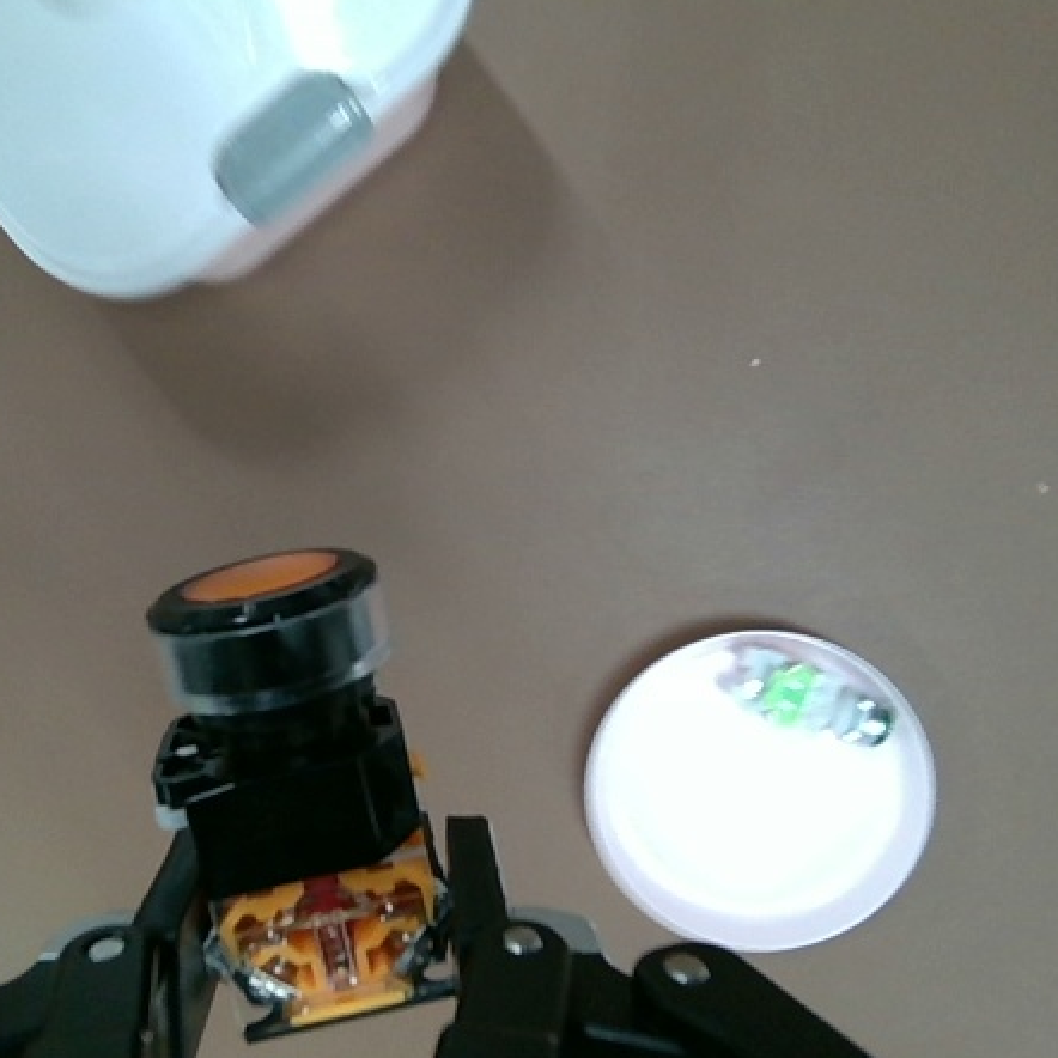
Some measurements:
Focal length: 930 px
**Question:** How wide should I open the fingers to get around the pink plate at [762, 824] (cm)? Reply in plain English.
**Answer:** The breadth of the pink plate at [762, 824] is about 19.0 centimeters.

**Question:** Distance of the pink plate at [762, 824] from the lens (cm)? Reply in plain English.
**Answer:** In camera coordinates, the pink plate at [762, 824] has a depth of 52.9 centimeters.

**Question:** how far away is the switch at [271, 669] from the pink plate at [762, 824]
Give it in cm. Reply in plain English.
**Answer:** The actual distance between the pink plate at [762, 824] and the switch at [271, 669] is close to 48.7 centimeters.

